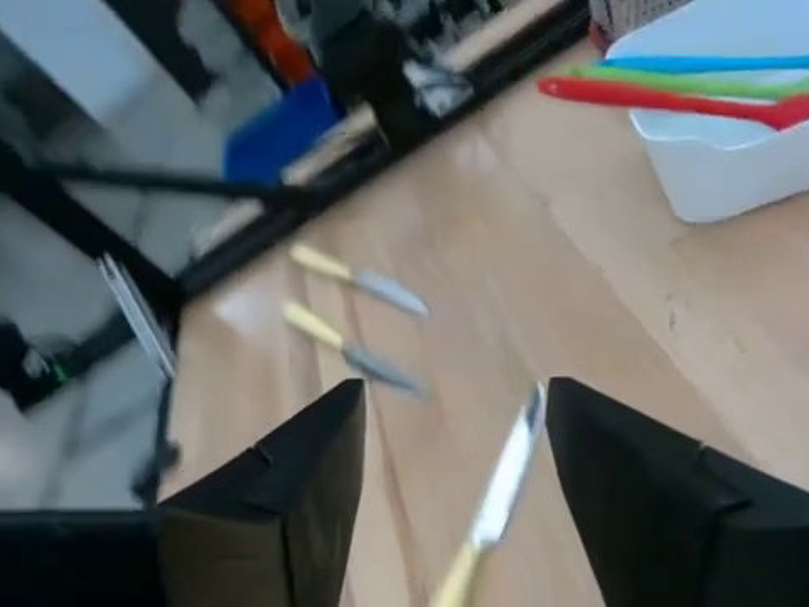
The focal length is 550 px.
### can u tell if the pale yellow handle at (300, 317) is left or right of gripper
Left.

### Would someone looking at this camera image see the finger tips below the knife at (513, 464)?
No.

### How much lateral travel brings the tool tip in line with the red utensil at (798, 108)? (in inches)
Right: 9 inches.

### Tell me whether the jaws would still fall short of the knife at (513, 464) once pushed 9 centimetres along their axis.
Yes.

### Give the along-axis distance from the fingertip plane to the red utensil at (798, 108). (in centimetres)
About 26 centimetres.

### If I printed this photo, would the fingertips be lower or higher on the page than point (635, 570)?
Higher.

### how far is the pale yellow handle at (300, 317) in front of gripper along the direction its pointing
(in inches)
About 16 inches.

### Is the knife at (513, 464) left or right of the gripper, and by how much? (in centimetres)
Right: 6 centimetres.

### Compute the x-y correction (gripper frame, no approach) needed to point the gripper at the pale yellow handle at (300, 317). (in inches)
Left: 4 inches; down: 6 inches.

